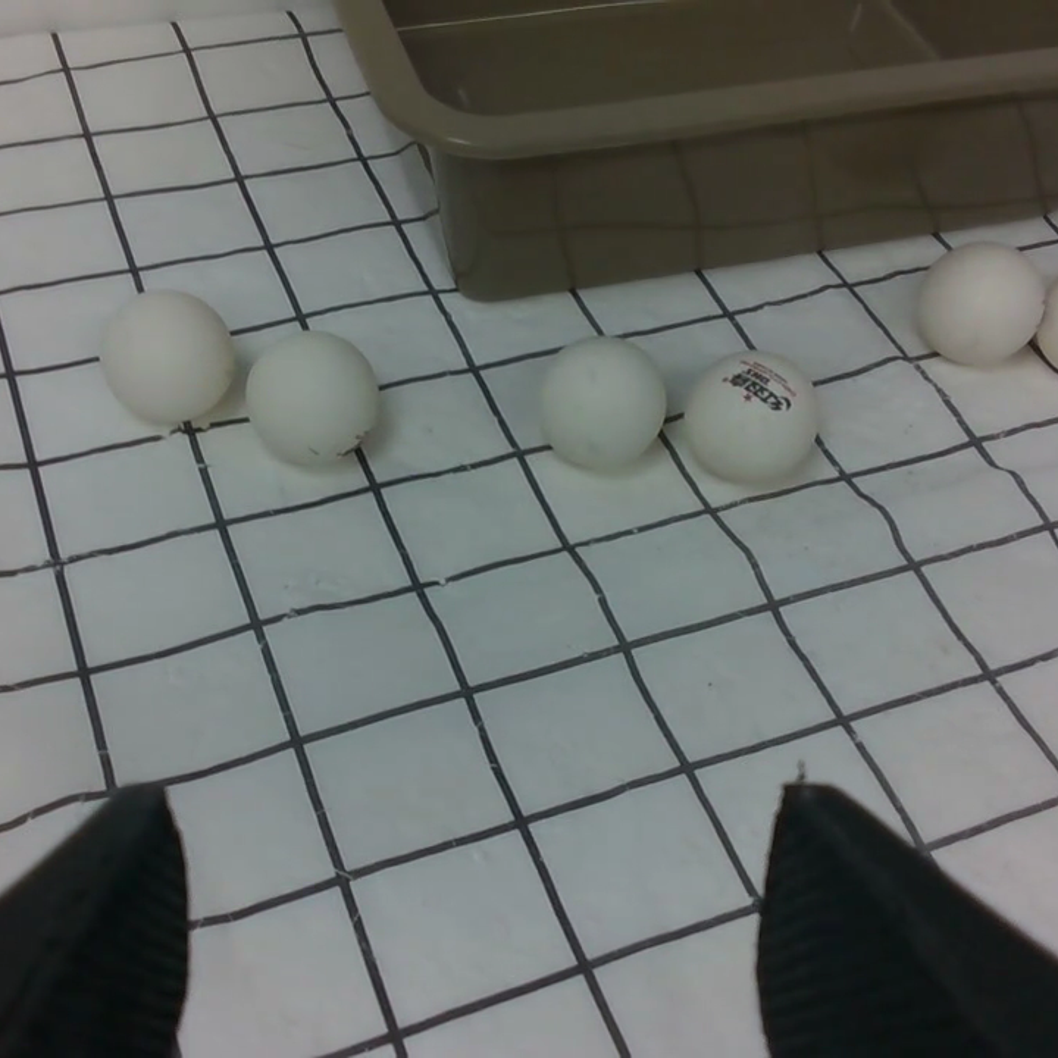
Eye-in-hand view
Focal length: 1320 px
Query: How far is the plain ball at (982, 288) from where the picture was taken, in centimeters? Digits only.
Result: 44.6
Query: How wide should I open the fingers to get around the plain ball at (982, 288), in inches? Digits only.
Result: 1.6
